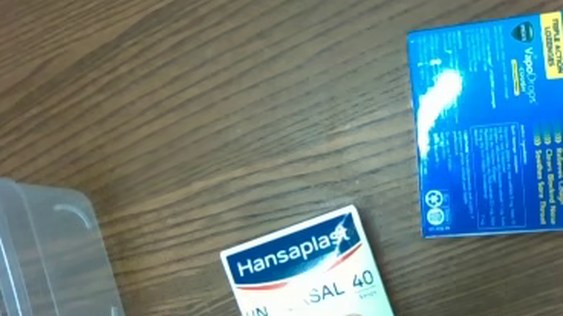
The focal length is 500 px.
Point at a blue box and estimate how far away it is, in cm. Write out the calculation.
Location: (501, 180)
Edge pixels: (485, 21), (506, 232)
Apparent size = √((506 - 485)² + (232 - 21)²) = 212 px
Real size ≈ 11.1 cm
Depth = focal length × real size / apparent size = 500 × 11.1 / 212 = 26.2 cm
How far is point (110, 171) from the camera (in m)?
0.333
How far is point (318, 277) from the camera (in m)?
0.263
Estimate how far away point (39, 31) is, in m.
0.348
